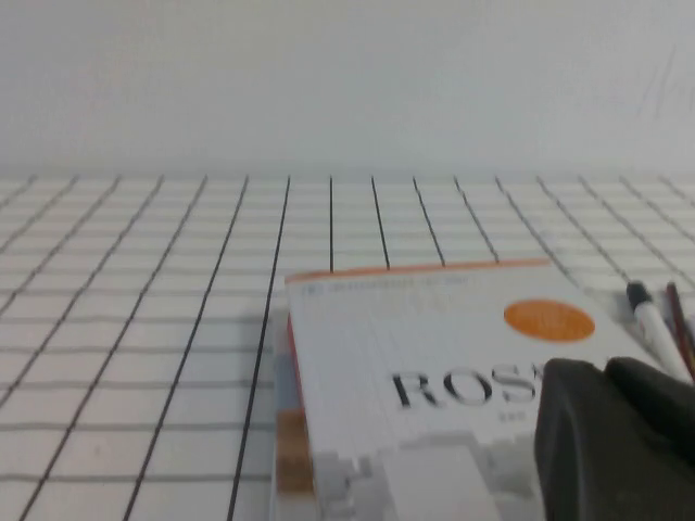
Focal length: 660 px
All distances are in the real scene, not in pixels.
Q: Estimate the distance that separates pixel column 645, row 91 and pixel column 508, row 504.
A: about 24.3 inches
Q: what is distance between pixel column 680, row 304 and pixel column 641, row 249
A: about 4.5 inches
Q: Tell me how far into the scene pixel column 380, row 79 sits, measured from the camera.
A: about 27.8 inches
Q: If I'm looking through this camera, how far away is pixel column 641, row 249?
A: about 23.0 inches
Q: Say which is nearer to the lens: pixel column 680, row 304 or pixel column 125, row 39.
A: pixel column 680, row 304
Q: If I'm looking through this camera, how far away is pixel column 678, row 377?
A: about 15.8 inches
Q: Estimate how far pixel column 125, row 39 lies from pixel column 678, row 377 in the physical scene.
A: about 22.9 inches
